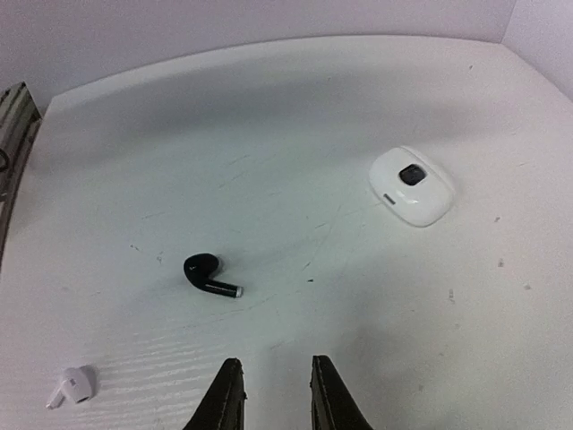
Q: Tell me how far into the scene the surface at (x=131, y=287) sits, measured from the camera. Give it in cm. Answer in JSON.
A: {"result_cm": 15.1}
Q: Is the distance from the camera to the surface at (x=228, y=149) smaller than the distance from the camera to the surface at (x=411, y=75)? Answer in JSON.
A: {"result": true}
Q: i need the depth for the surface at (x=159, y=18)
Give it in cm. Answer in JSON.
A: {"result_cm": 25.9}
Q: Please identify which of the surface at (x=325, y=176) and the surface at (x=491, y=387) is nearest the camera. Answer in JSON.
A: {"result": "surface at (x=491, y=387)"}
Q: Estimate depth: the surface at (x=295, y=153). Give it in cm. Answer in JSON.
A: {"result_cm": 20.9}
